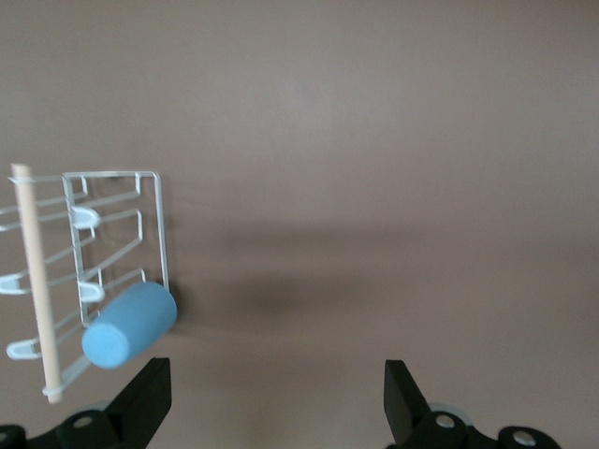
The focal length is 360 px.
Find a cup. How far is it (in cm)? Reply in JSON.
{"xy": [129, 325], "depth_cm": 41.8}
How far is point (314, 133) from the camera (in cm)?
49.2
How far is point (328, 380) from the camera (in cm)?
56.4
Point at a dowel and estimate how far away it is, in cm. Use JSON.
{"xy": [36, 291], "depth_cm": 36.3}
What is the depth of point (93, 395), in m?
0.576
